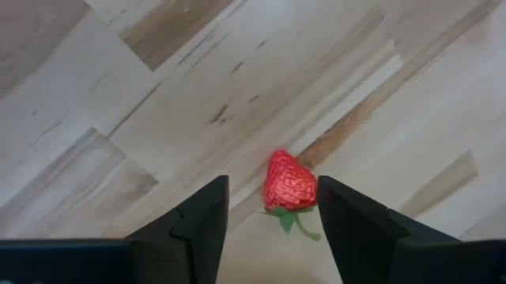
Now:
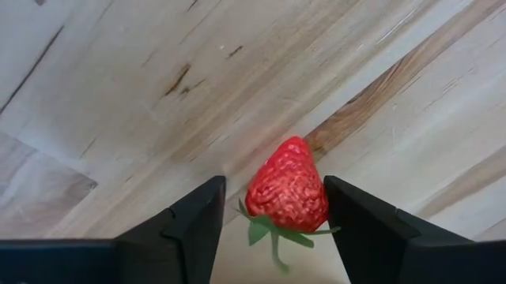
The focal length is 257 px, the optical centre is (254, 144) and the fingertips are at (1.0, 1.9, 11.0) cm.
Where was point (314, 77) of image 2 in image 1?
[301, 115]
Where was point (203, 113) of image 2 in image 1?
[232, 135]
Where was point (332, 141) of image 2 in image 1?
[317, 159]
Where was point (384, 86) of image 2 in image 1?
[349, 122]
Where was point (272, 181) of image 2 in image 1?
[273, 182]
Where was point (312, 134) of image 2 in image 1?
[302, 154]
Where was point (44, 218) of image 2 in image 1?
[118, 206]
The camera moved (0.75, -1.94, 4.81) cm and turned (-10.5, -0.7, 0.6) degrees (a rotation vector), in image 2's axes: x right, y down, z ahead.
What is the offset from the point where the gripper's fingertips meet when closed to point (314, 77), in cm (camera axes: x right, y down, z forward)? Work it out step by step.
In image 1: (301, 115)
Lens distortion: small
With the camera's turn undone = (301, 115) rotated by (10.5, 0.7, -0.6) degrees = (306, 65)
Shift in y = 65 - 77 = -12 px
Pixels from centre = 65 - 144 = -79 px
Depth = (focal length × move down - pixels from centre × move ahead) / shift = (257 × (-1.94) - (-79) × 4.81) / (-12) = (-498.58 - (-379.99)) / (-12) = -118.59 / (-12) = 9.9 cm
Right of the camera = (x - centre x) × depth / focal length = (314 - 254) × 9.9 / 257 = 2.3 cm
Down from the camera = (y - centre y) × depth / focal length = (77 - 144) × 9.9 / 257 = -2.6 cm
From the fingertips = (right, down, depth) - fingertips = (2.3, -2.6, 9.9) - (1.0, 1.9, 11.0) = (1.3, -4.5, -1.1) cm
If I closed now, would that point be between the fingertips? no
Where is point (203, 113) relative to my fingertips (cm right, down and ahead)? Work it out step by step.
In image 1: (232, 135)
Lens distortion: small
With the camera's turn undone = (232, 135) rotated by (10.5, 0.7, -0.6) degrees = (234, 87)
Shift in x = 234 - 203 = 31 px
Pixels from centre = 234 - 254 = -20 px
Depth = (focal length × move right - pixels from centre × move ahead) / shift = (257 × 0.75 - (-20) × 4.81) / 31 = (192.75 - (-96.2)) / 31 = 288.95 / 31 = 9.3 cm
Right of the camera = (x - centre x) × depth / focal length = (203 - 254) × 9.3 / 257 = -1.8 cm
Down from the camera = (y - centre y) × depth / focal length = (113 - 144) × 9.3 / 257 = -1.1 cm
From the fingertips = (right, down, depth) - fingertips = (-1.8, -1.1, 9.3) - (1.0, 1.9, 11.0) = (-2.8, -3.0, -1.7) cm
If I closed now, would that point be between the fingertips? no
